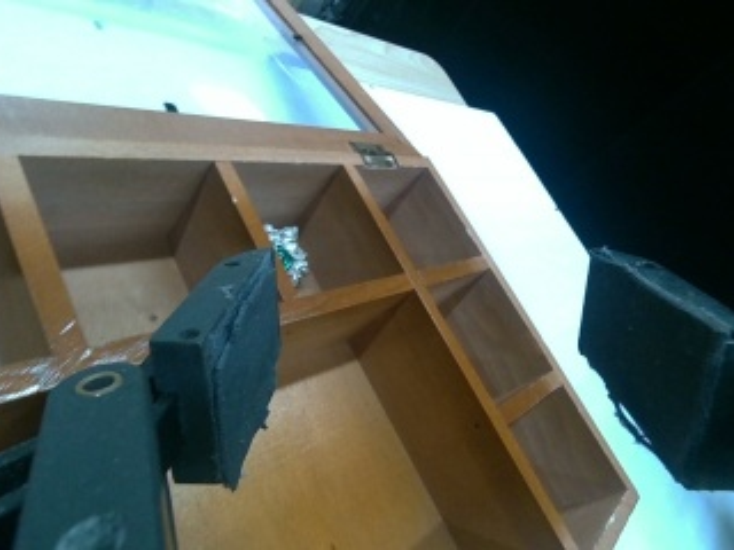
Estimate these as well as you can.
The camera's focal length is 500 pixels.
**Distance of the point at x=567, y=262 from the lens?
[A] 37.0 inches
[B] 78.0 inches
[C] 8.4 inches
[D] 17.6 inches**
D

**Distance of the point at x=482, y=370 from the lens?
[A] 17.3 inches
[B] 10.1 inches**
B

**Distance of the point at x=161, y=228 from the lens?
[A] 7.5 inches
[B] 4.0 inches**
A

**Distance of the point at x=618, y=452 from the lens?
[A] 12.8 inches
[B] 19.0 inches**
A

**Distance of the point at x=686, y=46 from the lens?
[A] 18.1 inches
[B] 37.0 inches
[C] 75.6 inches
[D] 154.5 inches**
B

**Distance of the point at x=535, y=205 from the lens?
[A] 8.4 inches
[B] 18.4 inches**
B

